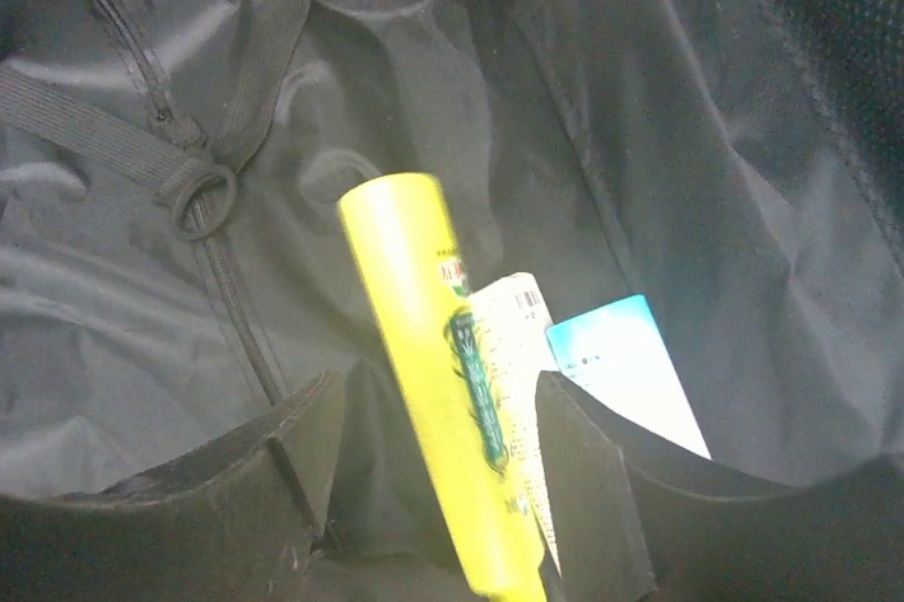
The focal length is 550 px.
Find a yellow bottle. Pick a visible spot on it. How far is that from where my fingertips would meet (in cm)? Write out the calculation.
Where the fingertips would meet: pixel (439, 382), depth ≈ 14.9 cm
Yellow bottle: pixel (395, 215), depth ≈ 22.0 cm
Forward = object depth − fingertip depth = 22.0 − 14.9 = 7.1 cm
Right of the fingertips ≈ -1.9 cm
Down from the fingertips ≈ -5.7 cm
Distance = √(forward² + right² + down²) = √(7.1² + (-1.9)² + (-5.7)²) = 9.3 cm
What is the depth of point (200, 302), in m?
0.26
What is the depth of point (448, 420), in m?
0.21
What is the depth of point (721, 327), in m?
0.21
